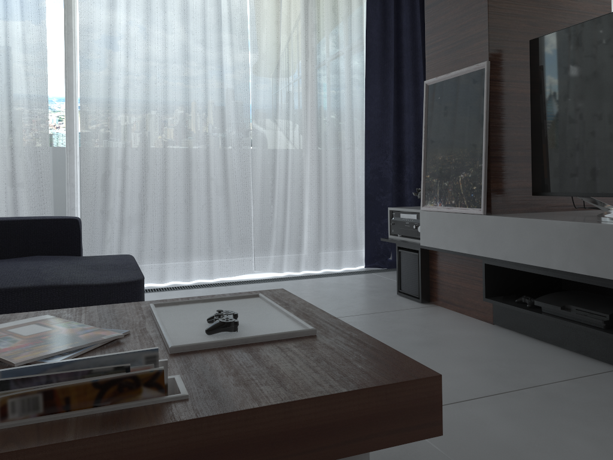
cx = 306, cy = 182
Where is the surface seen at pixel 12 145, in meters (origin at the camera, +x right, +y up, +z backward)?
(-1.78, 0.23, -3.20)

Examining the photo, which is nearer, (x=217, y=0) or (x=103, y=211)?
(x=103, y=211)

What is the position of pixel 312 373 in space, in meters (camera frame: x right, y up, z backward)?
(0.01, -0.32, -0.89)

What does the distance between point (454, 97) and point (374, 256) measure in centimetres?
179

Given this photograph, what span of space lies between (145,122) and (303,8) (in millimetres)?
1416

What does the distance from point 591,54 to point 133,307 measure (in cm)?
192

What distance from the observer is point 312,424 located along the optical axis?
78 centimetres

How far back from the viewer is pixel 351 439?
0.81 metres

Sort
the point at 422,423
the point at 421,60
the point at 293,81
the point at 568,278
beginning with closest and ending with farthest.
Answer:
1. the point at 422,423
2. the point at 568,278
3. the point at 293,81
4. the point at 421,60

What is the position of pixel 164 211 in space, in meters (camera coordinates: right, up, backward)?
(-0.94, -0.19, -3.50)

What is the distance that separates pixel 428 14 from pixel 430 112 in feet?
1.76

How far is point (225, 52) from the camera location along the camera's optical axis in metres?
3.71

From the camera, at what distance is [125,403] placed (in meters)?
0.76

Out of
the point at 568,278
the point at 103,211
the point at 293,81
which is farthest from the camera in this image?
the point at 293,81

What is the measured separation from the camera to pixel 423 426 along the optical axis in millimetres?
856

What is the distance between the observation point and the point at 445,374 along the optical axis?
5.94 ft

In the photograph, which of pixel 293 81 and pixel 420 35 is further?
pixel 420 35

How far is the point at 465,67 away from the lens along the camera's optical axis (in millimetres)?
2574

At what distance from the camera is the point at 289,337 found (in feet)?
3.58

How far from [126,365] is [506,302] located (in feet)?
6.27

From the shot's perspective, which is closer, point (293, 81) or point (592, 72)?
point (592, 72)

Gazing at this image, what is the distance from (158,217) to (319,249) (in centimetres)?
118

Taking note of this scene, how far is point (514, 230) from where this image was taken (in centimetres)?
221
